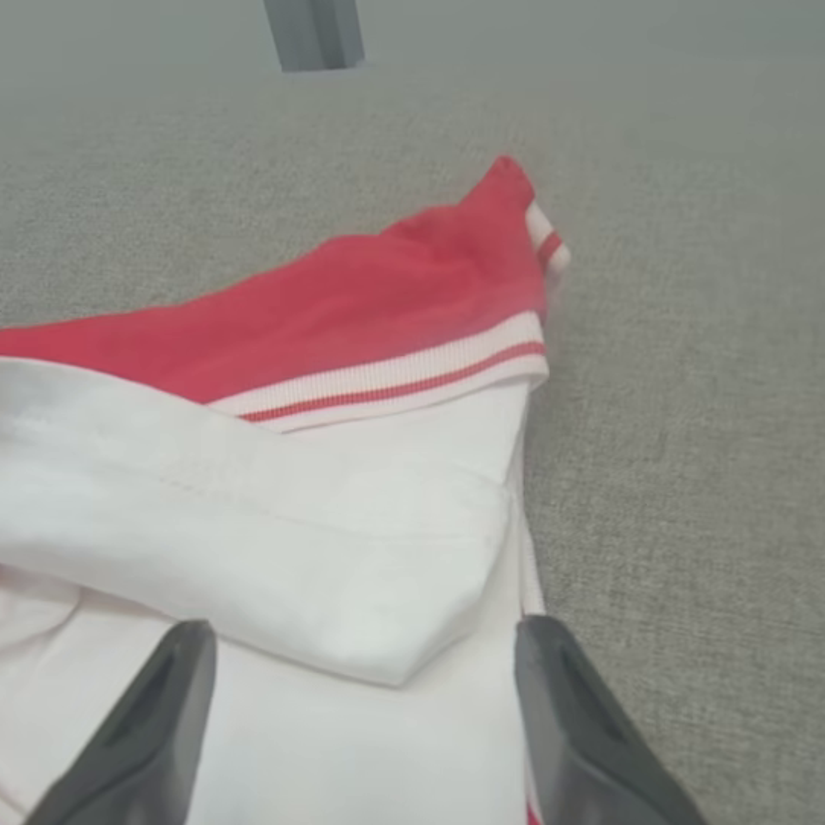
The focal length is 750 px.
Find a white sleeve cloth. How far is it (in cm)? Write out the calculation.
Position in the image: (40, 466)
Edge pixels: (149, 605), (200, 405)
Size in the image = √((200 − 149)² + (605 − 405)²) = 206 px
Actual size ≈ 3.8 cm
Depth = focal length × actual size / size in the image = 750 × 3.8 / 206 = 13.8 cm
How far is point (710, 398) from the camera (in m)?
0.164
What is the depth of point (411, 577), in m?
0.128
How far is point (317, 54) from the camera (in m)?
0.603
